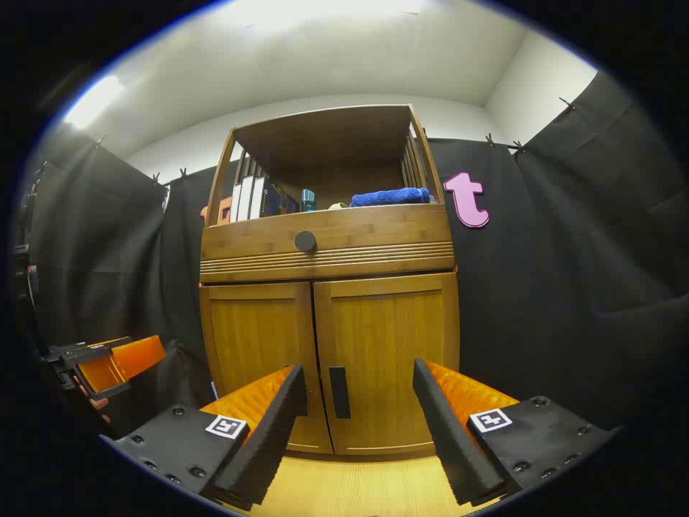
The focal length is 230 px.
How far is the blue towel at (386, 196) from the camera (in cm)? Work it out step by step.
Physical size ~ 18.4 cm
Edges: (350, 199), (430, 194)
Size in the image = sqrt((430 - 350)**2 + (199 - 194)**2) = 80 px
Depth = focal length * physical size / size in the image = 230 * 18.4 / 80 = 52.9 cm
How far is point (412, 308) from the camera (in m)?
0.421
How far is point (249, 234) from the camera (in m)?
0.474
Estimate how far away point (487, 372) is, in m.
0.779
